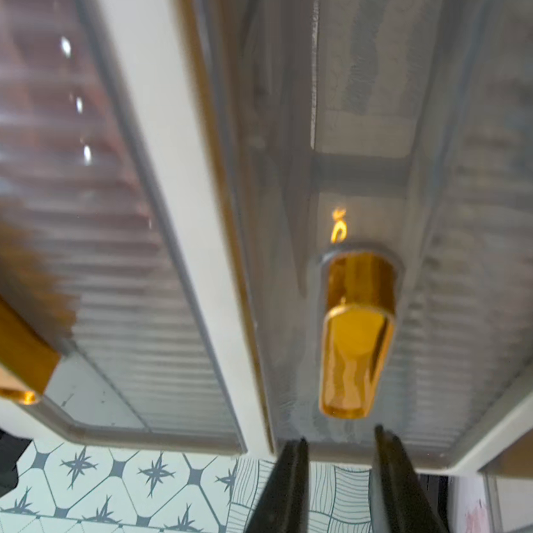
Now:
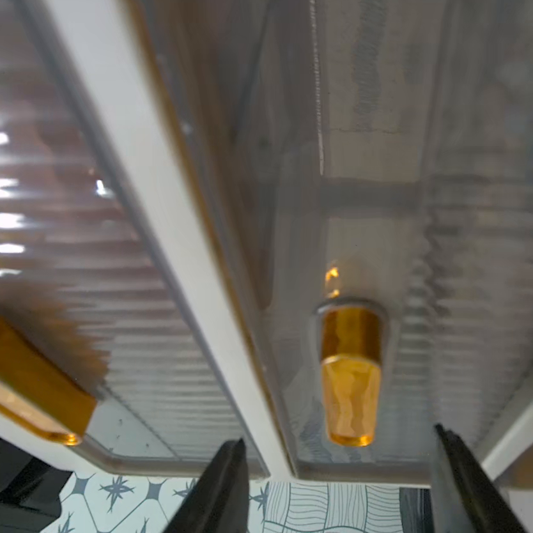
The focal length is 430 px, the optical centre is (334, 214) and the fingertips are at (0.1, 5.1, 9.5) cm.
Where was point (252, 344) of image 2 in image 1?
[245, 293]
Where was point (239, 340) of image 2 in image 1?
[232, 287]
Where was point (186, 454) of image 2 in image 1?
[157, 425]
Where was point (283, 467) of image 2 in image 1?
[262, 442]
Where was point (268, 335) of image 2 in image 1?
[260, 291]
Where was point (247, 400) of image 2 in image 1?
[232, 361]
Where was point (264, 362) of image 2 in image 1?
[256, 318]
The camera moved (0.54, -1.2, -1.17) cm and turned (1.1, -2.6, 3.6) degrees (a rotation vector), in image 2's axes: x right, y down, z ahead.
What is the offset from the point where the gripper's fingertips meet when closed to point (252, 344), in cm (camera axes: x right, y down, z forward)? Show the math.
Same point in image 1: (245, 293)
Lens distortion: small, but non-square pixels can throw off triangulation
Estimated depth ≈ 8.8 cm
Right of the camera ≈ -1.7 cm
Down from the camera ≈ 2.5 cm
From the fingertips = (right, down, depth) - fingertips = (-1.7, 2.5, 8.8) - (0.1, 5.1, 9.5) = (-1.8, -2.6, -0.7) cm
Would the fingertips close on that exact spot? no
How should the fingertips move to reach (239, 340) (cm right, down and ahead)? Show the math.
Same point in image 1: (232, 287)
Lens distortion: small, but non-square pixels can throw off triangulation
Estimated depth ≈ 8.4 cm
Right of the camera ≈ -1.8 cm
Down from the camera ≈ 2.3 cm
From the fingertips = (right, down, depth) - fingertips = (-1.8, 2.3, 8.4) - (0.1, 5.1, 9.5) = (-1.9, -2.8, -1.1) cm
Would the fingertips close on that exact spot? no
